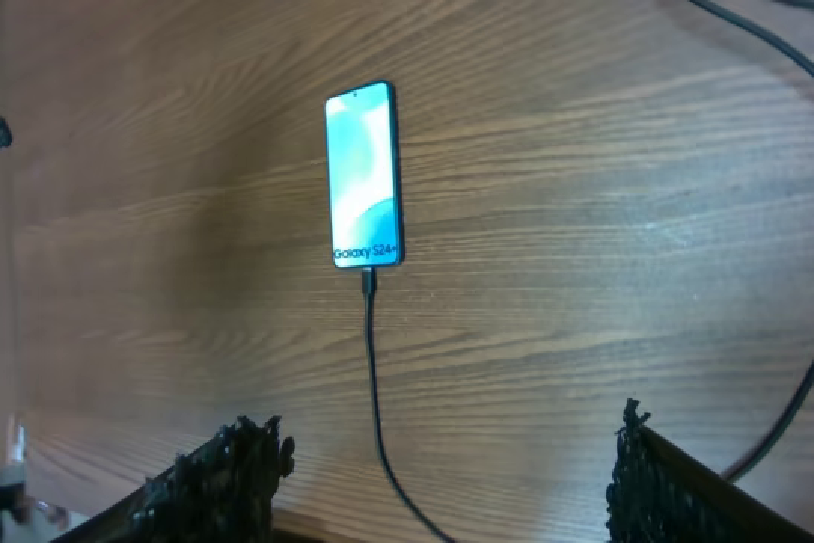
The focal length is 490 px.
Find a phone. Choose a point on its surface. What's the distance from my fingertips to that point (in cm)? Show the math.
Where the fingertips would meet: pixel (450, 449), depth ≈ 9.5 cm
Phone: pixel (359, 110), depth ≈ 42.8 cm
Ahead = object depth - fingertip depth = 42.8 - 9.5 = 33.3 cm
Right of the fingertips ≈ -8.0 cm
Down from the fingertips ≈ -17.4 cm
Straight-line distance = sqrt(ahead^2 + right^2 + down^2) = sqrt(33.3^2 + (-8.0)^2 + (-17.4)^2) = 38.4 cm
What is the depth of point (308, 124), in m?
0.469
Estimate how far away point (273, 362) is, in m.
0.499
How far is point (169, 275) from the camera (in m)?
0.583
